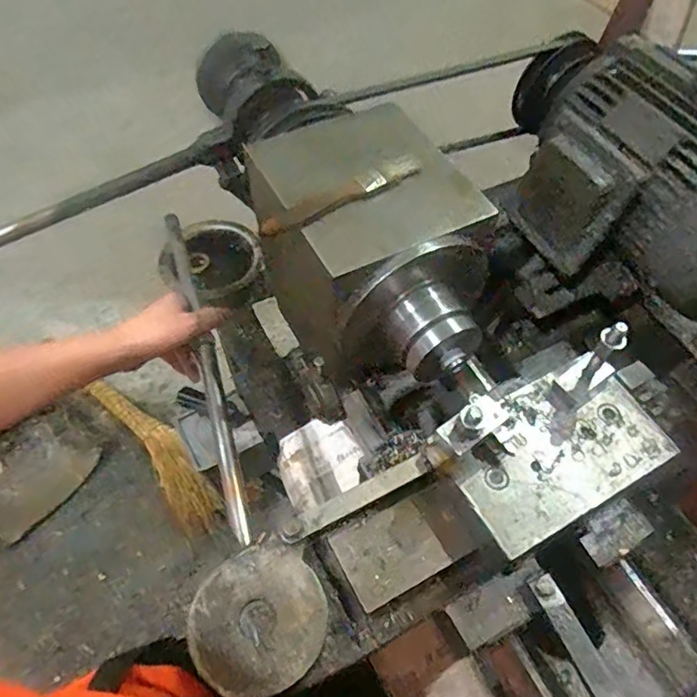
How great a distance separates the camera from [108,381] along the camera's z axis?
60.25 inches

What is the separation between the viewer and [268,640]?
1.285 ft

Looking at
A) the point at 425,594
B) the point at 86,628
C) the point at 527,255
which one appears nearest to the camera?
the point at 425,594

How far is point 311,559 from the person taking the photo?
452mm

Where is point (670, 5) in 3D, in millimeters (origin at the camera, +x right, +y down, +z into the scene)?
(441, -468, 761)

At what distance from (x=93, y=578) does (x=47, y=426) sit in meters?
0.423

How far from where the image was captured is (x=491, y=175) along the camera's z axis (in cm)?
82.9

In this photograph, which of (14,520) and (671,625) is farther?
(14,520)

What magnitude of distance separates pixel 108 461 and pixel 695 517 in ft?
4.247

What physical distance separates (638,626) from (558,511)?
5.56 inches

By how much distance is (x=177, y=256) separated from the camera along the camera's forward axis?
73.5cm

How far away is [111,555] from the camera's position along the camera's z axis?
131.2cm

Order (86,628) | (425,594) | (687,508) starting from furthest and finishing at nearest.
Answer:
(86,628)
(687,508)
(425,594)

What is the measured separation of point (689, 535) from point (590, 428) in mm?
248

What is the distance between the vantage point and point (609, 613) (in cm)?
46.1

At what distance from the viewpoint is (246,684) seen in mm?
378

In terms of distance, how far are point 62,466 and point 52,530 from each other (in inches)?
6.20

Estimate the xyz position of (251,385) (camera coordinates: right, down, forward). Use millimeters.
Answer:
(-128, 50, 739)

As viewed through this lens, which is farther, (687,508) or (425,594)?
(687,508)

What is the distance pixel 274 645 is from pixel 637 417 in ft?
1.133

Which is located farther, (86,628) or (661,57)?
(86,628)

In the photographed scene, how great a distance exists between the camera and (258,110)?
61.3cm

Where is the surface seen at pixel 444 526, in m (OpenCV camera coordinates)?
(0.079, 0.146, 0.448)
